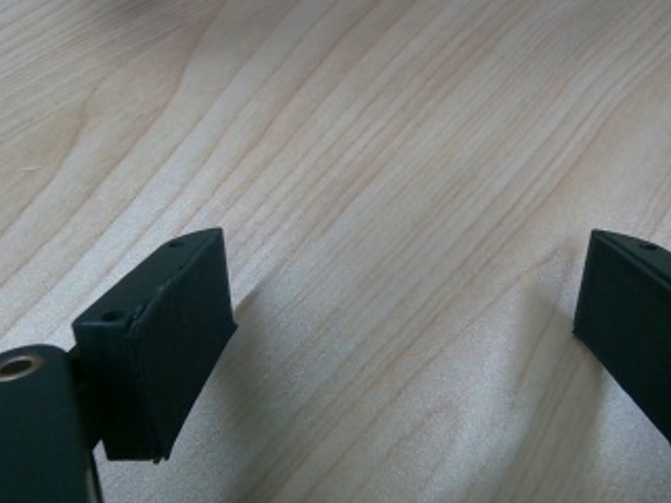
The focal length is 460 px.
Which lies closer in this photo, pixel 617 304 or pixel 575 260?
pixel 617 304

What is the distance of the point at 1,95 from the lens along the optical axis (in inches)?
5.54

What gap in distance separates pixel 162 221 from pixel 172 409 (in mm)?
60

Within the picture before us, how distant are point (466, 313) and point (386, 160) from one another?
47 mm

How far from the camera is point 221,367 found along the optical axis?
10.1 cm

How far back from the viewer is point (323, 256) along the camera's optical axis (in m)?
0.11

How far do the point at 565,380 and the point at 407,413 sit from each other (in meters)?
0.04

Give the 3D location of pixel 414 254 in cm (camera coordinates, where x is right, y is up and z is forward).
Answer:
(1.9, -0.1, 11.0)

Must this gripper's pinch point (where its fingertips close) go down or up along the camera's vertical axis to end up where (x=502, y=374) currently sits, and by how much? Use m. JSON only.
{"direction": "down", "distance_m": 0.019}

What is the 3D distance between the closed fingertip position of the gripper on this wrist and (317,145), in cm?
4.5

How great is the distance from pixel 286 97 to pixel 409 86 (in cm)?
3.7

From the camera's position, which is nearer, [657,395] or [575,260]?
[657,395]

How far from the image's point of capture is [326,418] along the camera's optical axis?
95 mm

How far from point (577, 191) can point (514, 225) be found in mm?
21

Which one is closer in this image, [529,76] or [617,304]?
[617,304]

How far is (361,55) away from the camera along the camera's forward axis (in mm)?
141

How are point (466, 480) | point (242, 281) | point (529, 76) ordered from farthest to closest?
point (529, 76) → point (242, 281) → point (466, 480)

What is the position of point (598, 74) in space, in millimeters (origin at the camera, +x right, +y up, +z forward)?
(81, 54, 133)

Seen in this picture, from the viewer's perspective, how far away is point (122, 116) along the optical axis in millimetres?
134

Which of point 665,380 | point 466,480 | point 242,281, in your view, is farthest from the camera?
point 242,281

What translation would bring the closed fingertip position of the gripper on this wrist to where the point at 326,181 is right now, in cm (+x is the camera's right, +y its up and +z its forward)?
(-2.0, 2.6, 0.8)

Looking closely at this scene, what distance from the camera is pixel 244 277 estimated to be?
0.11 meters

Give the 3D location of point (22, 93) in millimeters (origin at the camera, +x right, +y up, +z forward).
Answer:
(-92, 47, 141)

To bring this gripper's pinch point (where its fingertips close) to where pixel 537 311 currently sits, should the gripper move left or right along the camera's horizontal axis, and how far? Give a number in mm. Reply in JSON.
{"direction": "right", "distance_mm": 29}

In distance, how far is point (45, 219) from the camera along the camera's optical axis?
12.0 centimetres

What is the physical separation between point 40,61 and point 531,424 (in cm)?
17.1

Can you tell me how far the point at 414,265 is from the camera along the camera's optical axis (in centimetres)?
10.9
